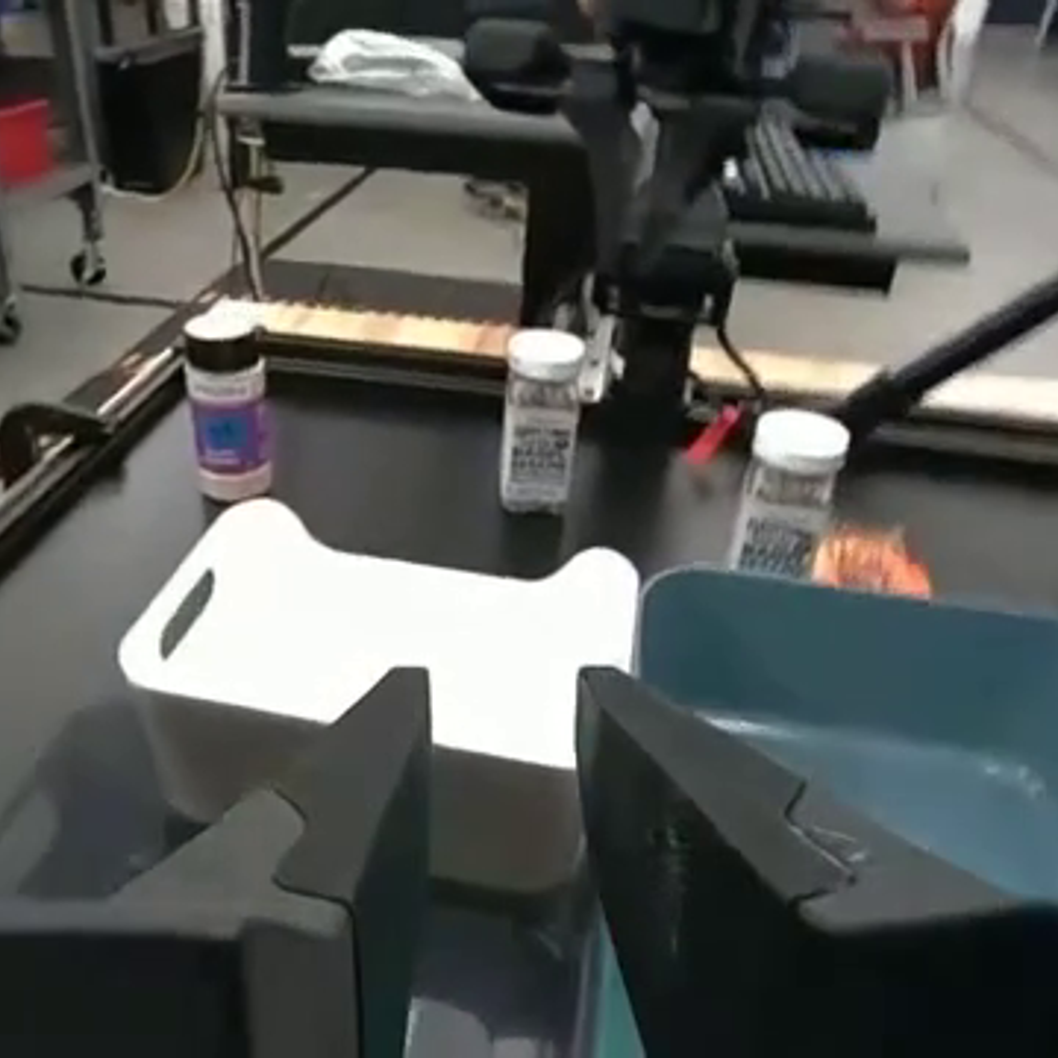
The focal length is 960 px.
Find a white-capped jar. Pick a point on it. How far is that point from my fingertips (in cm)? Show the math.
Where the fingertips would meet: at (508, 703), depth ≈ 11.0 cm
White-capped jar: at (800, 442), depth ≈ 47.8 cm
Forward = object depth - fingertip depth = 47.8 - 11.0 = 36.8 cm
Right of the fingertips ≈ 18.2 cm
Down from the fingertips ≈ -6.7 cm
Total distance = √(forward² + right² + down²) = √(36.8² + 18.2² + (-6.7)²) = 41.6 cm
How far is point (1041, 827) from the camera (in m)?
0.405
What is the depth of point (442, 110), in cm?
99.0
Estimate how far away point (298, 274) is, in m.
3.388
